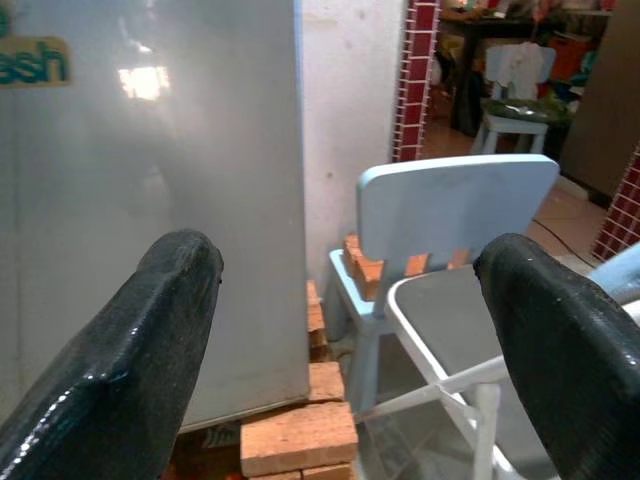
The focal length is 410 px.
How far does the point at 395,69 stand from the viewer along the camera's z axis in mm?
890

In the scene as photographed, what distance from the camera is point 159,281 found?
73mm

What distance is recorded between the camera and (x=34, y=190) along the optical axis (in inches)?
16.51

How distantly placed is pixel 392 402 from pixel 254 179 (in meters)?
0.45

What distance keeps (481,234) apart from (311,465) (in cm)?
52.0

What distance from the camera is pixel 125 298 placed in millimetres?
68

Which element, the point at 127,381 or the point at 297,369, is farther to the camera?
the point at 297,369

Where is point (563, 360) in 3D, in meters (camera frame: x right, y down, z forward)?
(0.042, 0.021, 0.070)

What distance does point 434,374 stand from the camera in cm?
59.0

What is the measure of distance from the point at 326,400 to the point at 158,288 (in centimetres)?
77.2

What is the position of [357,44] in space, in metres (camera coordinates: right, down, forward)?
(0.077, -0.409, 0.852)

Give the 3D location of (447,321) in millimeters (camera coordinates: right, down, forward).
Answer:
(209, 139, 670)

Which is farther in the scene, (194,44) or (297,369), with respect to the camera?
(297,369)

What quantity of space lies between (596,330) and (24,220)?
1.700 ft

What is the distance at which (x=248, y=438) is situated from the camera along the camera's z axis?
2.336 ft

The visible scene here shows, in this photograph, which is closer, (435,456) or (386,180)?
(386,180)

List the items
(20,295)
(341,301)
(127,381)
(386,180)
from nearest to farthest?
(127,381) < (20,295) < (386,180) < (341,301)

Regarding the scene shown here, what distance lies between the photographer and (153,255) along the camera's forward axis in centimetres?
8.3

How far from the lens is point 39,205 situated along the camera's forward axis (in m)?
0.43

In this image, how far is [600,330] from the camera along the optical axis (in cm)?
6.3

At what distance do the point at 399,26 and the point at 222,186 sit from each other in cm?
60.1

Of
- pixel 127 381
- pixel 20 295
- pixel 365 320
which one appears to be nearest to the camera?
pixel 127 381

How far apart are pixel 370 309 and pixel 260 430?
320 mm
